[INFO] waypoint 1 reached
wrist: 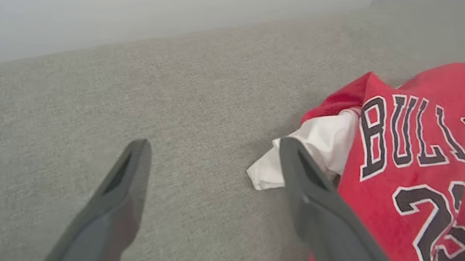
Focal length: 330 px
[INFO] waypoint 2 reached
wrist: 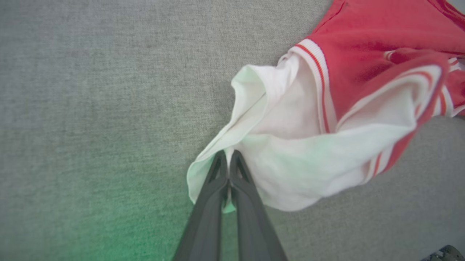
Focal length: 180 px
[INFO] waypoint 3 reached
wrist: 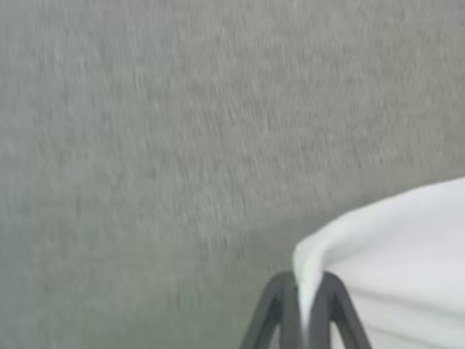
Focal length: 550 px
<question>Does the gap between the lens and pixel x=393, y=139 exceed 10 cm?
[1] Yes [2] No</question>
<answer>[1]</answer>
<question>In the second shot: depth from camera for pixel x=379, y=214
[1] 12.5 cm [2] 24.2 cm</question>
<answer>[1]</answer>
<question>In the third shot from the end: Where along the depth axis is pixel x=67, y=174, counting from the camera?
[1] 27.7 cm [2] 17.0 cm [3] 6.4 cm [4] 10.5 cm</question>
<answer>[1]</answer>
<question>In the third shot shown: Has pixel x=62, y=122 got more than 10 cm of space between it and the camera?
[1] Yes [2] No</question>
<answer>[1]</answer>
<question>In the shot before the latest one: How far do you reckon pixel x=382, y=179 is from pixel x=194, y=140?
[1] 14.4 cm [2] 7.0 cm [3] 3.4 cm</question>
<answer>[1]</answer>
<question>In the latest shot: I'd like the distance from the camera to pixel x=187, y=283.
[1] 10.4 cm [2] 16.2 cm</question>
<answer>[2]</answer>
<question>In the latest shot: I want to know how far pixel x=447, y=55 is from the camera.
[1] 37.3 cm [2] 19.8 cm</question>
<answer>[2]</answer>
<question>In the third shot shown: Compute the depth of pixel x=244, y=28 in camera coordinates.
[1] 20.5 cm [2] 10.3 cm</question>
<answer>[1]</answer>
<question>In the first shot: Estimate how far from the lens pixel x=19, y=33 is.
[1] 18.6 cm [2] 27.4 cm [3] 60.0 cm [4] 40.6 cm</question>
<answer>[4]</answer>
